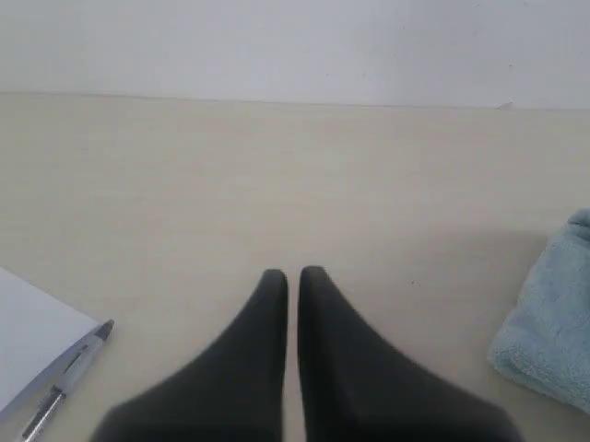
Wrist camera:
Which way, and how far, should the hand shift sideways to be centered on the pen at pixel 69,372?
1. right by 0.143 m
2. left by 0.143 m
2
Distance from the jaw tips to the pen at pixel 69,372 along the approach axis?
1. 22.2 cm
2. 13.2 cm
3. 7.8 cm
2
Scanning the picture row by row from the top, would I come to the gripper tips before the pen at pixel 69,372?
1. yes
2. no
1
